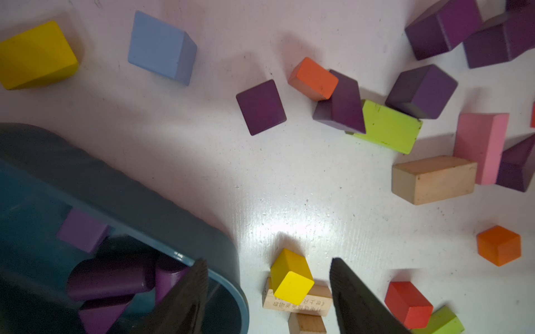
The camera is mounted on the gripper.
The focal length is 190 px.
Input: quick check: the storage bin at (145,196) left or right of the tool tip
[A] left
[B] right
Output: A
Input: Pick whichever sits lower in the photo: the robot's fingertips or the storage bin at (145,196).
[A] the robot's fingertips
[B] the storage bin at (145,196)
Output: A
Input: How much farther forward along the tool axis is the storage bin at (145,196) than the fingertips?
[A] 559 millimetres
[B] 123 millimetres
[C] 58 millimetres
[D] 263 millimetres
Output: C
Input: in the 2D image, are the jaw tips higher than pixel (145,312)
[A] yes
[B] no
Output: A
